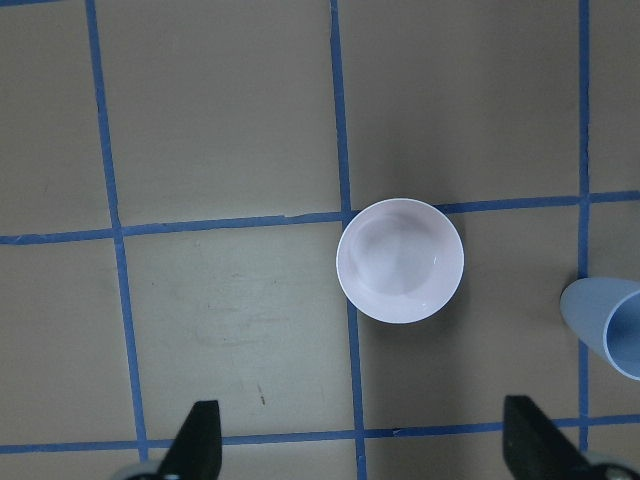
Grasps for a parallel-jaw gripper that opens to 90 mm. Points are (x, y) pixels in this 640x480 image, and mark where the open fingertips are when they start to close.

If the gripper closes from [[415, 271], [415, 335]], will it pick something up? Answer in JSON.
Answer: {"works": true}

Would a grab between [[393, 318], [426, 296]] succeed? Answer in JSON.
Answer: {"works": false, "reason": "too_narrow"}

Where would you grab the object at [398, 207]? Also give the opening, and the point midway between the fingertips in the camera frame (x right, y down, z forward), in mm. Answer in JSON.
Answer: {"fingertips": [[415, 241], [451, 212]], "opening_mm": 45, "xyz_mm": [110, -15, 458]}

